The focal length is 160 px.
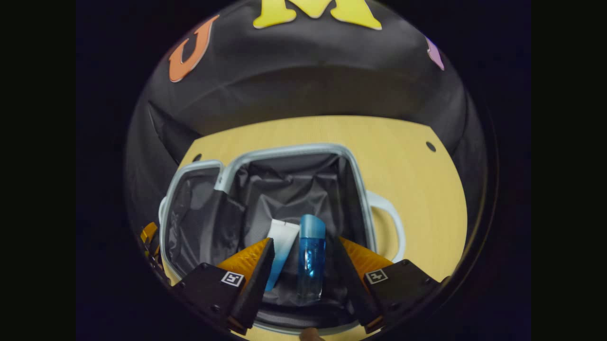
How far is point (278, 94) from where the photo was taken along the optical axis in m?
0.40

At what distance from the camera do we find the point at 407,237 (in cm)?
19.9

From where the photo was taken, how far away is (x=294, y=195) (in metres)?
0.27

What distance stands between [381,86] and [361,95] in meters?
0.07

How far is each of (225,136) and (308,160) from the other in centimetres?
37.1

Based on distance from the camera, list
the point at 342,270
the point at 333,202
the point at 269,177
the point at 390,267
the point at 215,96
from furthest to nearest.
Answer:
the point at 215,96 → the point at 269,177 → the point at 333,202 → the point at 342,270 → the point at 390,267

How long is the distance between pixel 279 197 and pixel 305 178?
0.206 ft

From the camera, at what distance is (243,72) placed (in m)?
0.33

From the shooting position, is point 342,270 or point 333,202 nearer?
point 342,270

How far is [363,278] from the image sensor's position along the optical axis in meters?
0.07

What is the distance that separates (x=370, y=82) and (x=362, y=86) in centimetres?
3.1

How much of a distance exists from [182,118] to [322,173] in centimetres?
66.3

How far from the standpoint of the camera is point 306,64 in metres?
0.30

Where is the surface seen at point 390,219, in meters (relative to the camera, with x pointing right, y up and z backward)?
(0.161, -0.095, -0.236)

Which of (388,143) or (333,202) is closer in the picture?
(333,202)

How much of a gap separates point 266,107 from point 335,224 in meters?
0.45

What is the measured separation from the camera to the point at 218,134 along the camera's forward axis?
486mm

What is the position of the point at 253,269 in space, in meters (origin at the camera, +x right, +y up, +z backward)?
(-0.034, -0.073, -0.078)

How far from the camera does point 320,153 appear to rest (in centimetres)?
25.6

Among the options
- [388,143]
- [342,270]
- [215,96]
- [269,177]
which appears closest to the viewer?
[342,270]

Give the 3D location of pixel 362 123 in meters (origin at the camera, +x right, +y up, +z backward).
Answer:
(0.174, 0.172, -0.409)

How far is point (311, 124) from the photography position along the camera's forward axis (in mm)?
429
